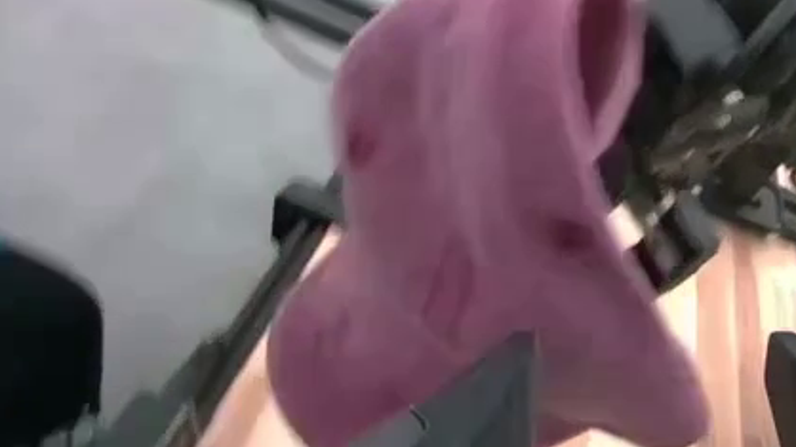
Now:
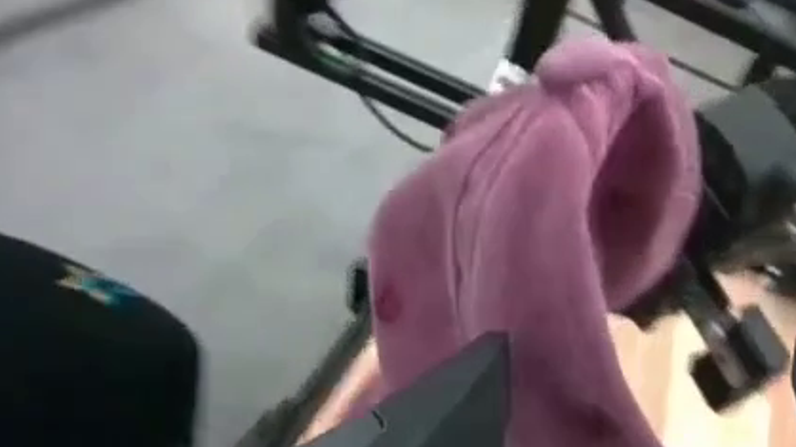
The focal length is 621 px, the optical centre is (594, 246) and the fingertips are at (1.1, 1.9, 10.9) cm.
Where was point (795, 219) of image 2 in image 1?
[724, 109]
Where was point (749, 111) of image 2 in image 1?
out of view
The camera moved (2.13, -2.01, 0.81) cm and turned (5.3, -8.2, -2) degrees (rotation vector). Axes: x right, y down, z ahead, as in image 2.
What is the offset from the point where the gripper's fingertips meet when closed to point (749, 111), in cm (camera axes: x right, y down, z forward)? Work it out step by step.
In image 1: out of view, so can't triangulate
Depth by eye ≈ 27.3 cm
Right of the camera = (x - centre x) × depth / focal length = (749 - 594) × 27.3 / 621 = 6.8 cm
Down from the camera = (y - centre y) × depth / focal length = (111 - 246) × 27.3 / 621 = -5.9 cm
Offset = (right, down, depth) - fingertips = (6.8, -5.9, 27.3) - (1.1, 1.9, 10.9) = (5.7, -7.8, 16.4) cm
Between the fingers? no
